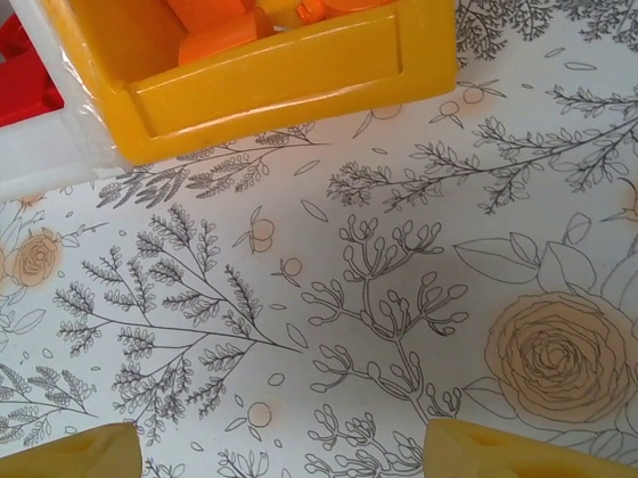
You point straight at the orange-yellow container located at (273, 80) after moving 0.1 cm to the left and 6.8 cm up.
Relative to where the gripper currently aims, the white container located at (0, 171) lies 11.2 cm to the left and 3.3 cm up.
The along-axis distance from the fingertips to the white container located at (0, 171) works out to 11.1 cm.
For the fingertips to be even with the orange-yellow container located at (273, 80), the arm must advance 8.3 cm.
